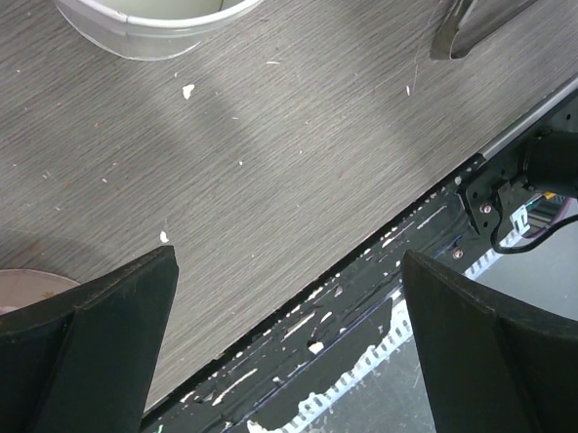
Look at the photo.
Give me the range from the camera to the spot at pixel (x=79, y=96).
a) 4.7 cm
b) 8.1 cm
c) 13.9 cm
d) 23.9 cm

d

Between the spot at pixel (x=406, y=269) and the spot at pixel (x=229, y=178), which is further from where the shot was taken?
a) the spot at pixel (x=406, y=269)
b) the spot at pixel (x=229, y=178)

b

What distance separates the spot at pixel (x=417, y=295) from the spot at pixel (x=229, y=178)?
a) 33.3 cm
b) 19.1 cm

b

